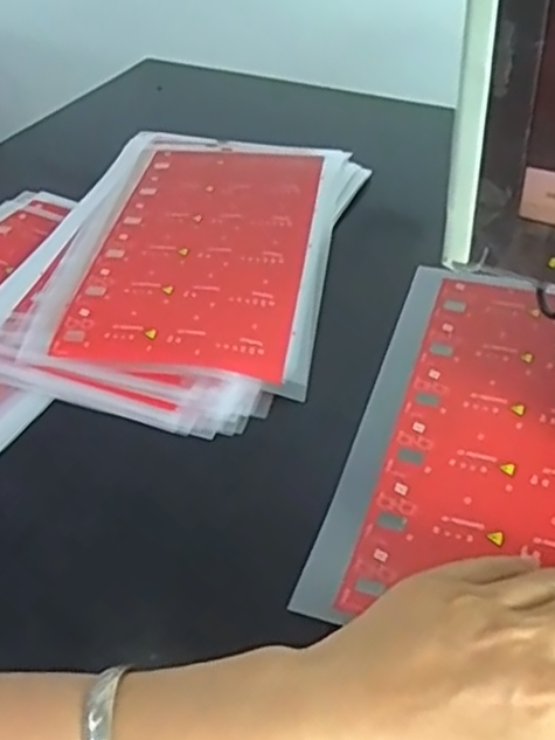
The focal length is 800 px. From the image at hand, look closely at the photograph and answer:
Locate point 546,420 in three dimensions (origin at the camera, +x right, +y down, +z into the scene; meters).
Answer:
(0.143, 0.027, 0.441)

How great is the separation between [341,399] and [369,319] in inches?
2.80

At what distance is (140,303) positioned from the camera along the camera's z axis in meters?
0.500

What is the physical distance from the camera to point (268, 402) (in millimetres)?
459

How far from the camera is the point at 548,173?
0.282 m

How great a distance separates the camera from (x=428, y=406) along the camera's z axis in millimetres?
452

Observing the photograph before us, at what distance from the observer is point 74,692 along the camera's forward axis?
0.280 m

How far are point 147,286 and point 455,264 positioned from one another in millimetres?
250

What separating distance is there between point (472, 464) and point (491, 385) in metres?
0.061

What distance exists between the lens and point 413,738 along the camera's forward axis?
0.271 meters

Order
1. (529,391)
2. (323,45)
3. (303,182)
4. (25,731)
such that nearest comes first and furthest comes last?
(25,731)
(529,391)
(303,182)
(323,45)

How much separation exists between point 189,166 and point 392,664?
0.452 m

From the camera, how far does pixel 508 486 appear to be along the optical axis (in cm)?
40.9

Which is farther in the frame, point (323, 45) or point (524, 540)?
point (323, 45)

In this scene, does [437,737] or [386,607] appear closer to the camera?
[437,737]

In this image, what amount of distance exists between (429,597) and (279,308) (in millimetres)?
240

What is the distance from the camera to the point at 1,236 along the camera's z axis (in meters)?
0.600

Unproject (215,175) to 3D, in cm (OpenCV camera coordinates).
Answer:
(-4.9, -15.2, 61.9)

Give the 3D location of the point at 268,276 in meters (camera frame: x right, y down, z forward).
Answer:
(-0.006, -0.062, 0.524)

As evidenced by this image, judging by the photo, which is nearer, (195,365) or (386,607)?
(386,607)

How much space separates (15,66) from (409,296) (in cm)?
125.3

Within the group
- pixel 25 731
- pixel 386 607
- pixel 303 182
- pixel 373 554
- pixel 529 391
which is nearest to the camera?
pixel 25 731

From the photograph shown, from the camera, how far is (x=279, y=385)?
0.465 meters
